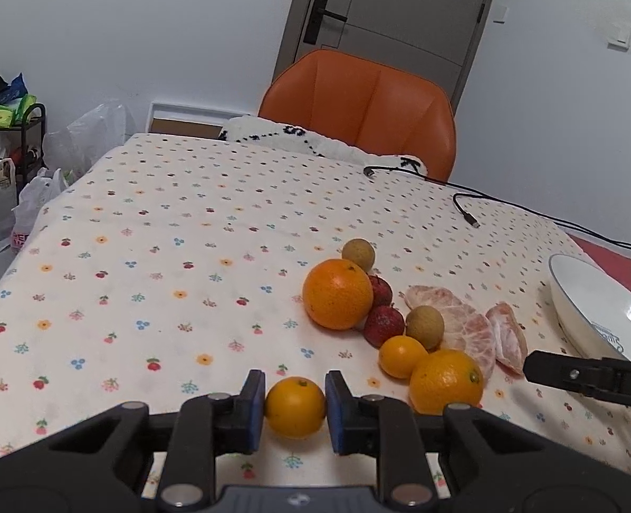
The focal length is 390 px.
Compute the depth difference, the point at x=262, y=333 minus the small orange mandarin near x=295, y=406. (Unit: inches)
3.1 inches
From the camera, how far is the point at x=394, y=25, in inches?
58.9 inches
Compare the depth of the point at x=281, y=268 and the point at x=6, y=51; which is closer to the camera?
the point at x=281, y=268
How far does the camera sit from the point at x=139, y=29, in inches?
51.6 inches
distance camera the point at x=253, y=17
(Unit: inches)
54.9 inches
Looking at this photo, what's the depth of the point at x=75, y=200, in inches?
10.7 inches
Based on this photo, what's the distance between the small orange mandarin near x=295, y=406 and the point at x=75, y=200, in inches?
10.0 inches
